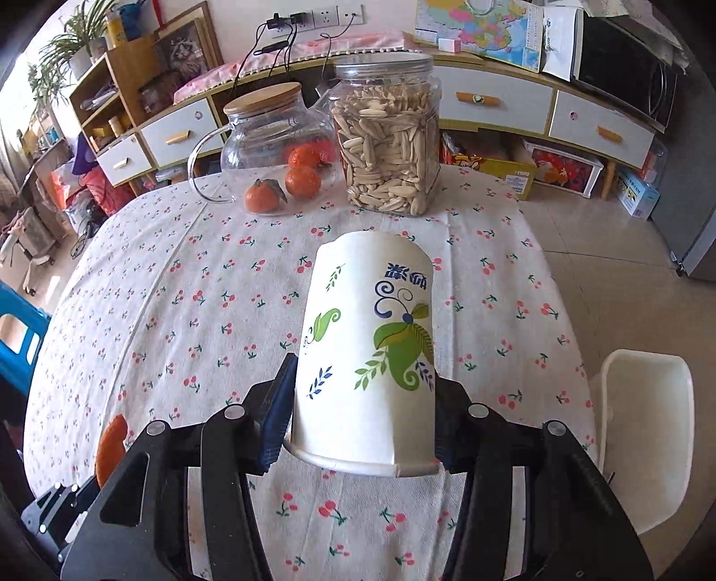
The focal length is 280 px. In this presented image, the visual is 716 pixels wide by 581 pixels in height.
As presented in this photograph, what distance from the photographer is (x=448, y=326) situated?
18.8cm

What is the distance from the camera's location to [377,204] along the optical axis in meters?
0.26

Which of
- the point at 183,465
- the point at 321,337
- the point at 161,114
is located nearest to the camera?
the point at 183,465

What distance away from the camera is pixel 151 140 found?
706 mm

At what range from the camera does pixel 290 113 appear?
0.23 metres

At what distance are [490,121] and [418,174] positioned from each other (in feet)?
2.09

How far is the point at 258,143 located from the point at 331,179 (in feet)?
0.30

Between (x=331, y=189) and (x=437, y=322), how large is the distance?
0.19m

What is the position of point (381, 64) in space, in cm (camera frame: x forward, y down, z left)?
(15.7, -17.4, -1.7)

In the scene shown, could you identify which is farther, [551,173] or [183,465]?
[551,173]

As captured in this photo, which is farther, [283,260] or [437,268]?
[283,260]

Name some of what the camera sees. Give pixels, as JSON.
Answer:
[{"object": "glass pot", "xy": [268, 134]}]

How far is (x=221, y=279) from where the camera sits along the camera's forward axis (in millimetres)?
242

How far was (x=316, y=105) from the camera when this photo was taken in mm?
259

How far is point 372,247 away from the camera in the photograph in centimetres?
10.7

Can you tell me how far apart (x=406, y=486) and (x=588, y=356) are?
56.9 cm

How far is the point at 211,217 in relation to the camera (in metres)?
0.30

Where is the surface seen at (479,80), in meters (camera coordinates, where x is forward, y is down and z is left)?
(0.518, -0.560, -0.320)
